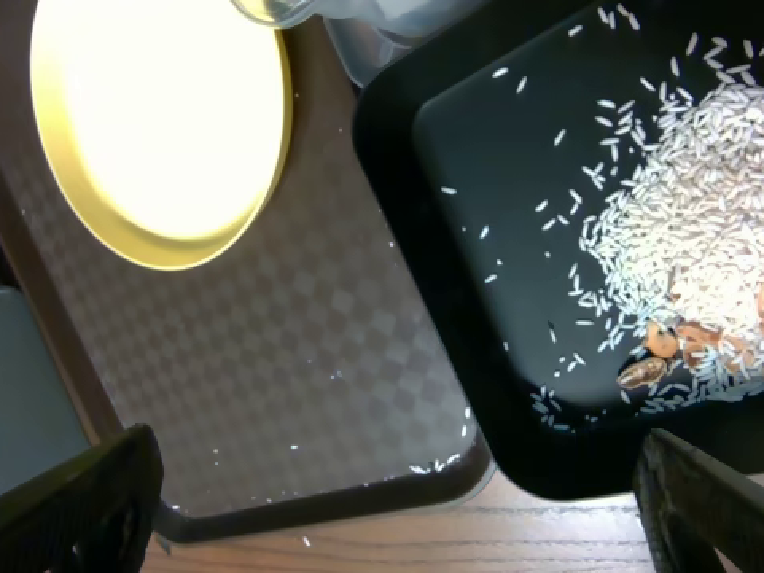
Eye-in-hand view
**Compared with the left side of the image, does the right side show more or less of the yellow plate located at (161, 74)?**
less

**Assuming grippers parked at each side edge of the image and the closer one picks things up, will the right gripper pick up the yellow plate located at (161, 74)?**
no

